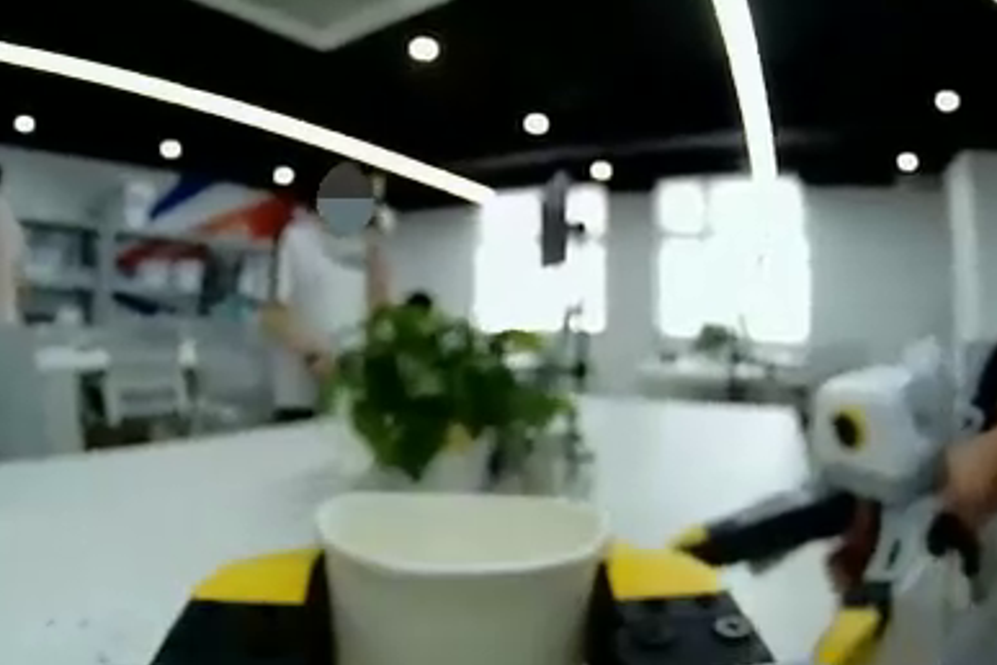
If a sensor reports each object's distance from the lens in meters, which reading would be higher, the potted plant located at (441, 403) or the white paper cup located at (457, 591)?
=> the potted plant
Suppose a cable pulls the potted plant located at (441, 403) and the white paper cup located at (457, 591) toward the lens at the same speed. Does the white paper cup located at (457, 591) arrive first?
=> yes
